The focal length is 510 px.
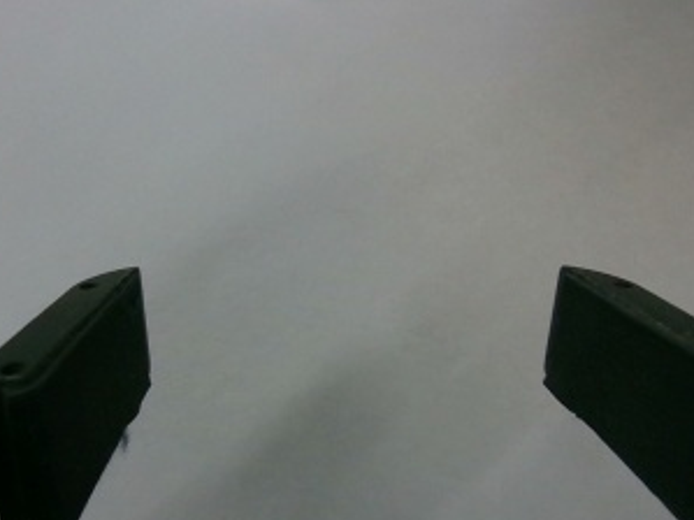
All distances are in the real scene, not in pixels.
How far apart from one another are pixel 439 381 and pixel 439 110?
109mm

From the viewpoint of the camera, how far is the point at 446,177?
187mm

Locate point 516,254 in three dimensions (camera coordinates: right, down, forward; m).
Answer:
(0.056, -0.002, 0.171)

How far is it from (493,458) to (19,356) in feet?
0.393

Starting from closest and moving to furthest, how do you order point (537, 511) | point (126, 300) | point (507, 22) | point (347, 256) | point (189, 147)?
point (126, 300)
point (537, 511)
point (347, 256)
point (189, 147)
point (507, 22)

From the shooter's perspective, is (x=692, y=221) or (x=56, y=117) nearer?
(x=692, y=221)

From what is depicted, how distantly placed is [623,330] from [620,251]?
102 millimetres

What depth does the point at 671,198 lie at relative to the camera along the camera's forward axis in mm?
182

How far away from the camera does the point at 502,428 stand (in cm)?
14.4

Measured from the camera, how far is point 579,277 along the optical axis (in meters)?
0.091

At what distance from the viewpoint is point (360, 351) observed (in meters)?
0.154

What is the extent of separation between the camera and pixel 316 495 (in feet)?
0.441

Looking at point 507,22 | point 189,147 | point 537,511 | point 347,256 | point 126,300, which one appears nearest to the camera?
point 126,300

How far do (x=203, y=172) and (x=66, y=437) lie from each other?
13.7 centimetres

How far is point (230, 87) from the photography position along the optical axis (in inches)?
8.36

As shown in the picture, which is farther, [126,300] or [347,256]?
[347,256]

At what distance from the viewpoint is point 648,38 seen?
0.729 ft

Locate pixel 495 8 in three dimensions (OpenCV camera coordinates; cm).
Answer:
(6.7, -11.5, 23.4)

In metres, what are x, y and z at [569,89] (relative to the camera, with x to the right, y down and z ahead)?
(0.089, -0.068, 0.208)

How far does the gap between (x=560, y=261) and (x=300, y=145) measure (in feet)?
0.333

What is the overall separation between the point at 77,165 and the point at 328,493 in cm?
15.3

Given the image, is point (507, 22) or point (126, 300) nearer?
point (126, 300)

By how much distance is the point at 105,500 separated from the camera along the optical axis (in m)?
0.133
